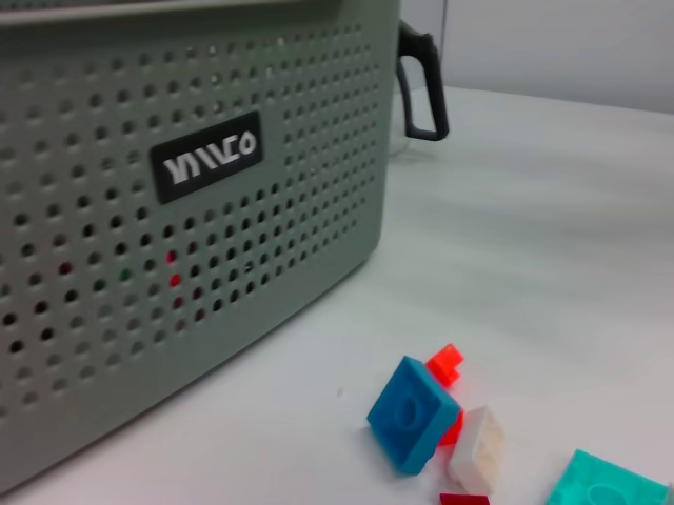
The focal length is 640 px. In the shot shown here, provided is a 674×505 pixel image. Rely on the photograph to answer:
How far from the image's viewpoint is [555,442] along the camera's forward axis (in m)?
0.257

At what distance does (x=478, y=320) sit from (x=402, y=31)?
0.313 m

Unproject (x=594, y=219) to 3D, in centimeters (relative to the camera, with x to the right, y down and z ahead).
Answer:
(18.9, -2.7, 46.3)

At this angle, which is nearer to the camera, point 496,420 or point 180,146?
point 180,146

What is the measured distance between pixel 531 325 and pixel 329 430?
0.132m

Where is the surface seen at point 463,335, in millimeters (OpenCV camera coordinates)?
(68, 40, 326)

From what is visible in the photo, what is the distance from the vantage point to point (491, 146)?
63.0 cm

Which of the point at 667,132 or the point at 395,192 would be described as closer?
the point at 395,192

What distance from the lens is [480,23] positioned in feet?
2.959

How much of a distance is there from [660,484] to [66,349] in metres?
0.207

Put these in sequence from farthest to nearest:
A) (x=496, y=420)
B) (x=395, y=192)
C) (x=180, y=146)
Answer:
(x=395, y=192)
(x=496, y=420)
(x=180, y=146)

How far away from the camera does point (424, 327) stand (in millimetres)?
332

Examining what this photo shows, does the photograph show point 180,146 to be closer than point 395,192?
Yes

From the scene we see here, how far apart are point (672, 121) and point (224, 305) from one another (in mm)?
643

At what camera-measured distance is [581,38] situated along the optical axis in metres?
0.844

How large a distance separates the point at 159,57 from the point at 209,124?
0.033 m

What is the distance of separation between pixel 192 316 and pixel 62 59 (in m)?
0.111

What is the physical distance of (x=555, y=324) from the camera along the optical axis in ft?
1.099

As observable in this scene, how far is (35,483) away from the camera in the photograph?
0.766 ft

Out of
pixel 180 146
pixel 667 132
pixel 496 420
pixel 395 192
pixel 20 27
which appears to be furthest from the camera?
pixel 667 132

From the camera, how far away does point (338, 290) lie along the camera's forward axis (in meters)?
0.367

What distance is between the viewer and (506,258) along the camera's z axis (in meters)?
0.406

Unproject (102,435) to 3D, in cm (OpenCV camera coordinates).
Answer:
(-8.6, 6.7, 24.4)
